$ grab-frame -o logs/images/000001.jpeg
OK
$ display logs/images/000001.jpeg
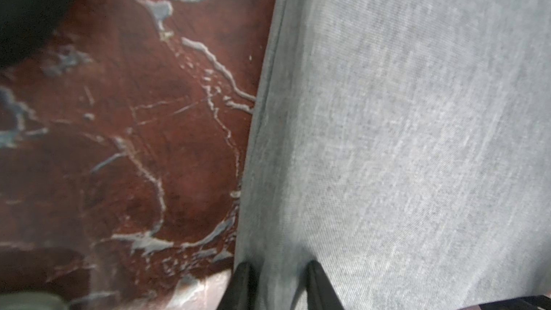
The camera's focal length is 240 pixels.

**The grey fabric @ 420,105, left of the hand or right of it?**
Right.

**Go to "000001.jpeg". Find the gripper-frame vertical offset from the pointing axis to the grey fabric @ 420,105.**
0.060 metres up.

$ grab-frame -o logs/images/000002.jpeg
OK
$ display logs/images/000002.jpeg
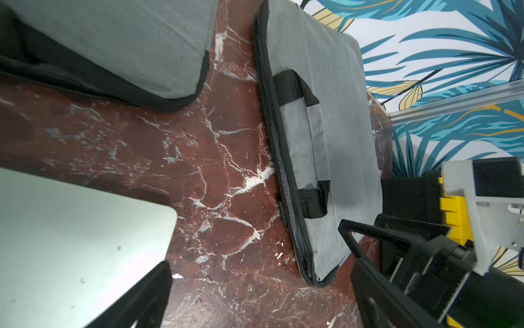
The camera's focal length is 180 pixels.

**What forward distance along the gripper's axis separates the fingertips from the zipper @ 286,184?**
Approximately 0.145 metres.

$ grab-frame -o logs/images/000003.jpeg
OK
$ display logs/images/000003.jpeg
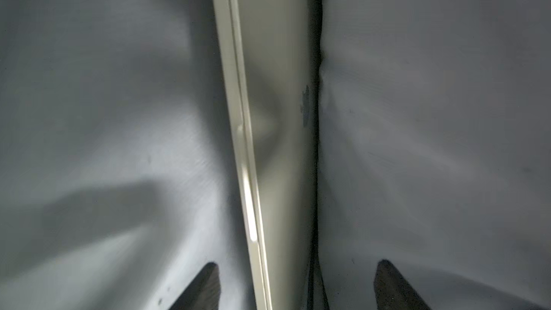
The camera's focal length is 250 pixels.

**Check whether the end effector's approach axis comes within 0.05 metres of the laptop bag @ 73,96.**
No.

